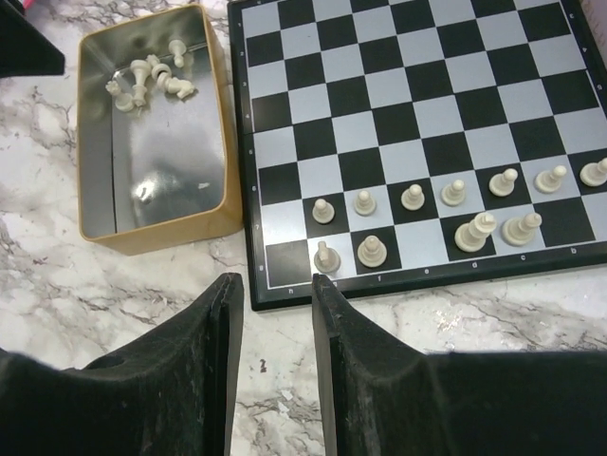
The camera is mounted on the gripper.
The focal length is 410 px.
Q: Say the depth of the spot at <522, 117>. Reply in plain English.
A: Approximately 30.4 centimetres.
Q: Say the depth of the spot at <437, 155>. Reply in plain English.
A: Approximately 30.5 centimetres.
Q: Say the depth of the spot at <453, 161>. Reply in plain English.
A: Approximately 30.2 centimetres.
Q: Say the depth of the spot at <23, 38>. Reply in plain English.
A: Approximately 21.5 centimetres.
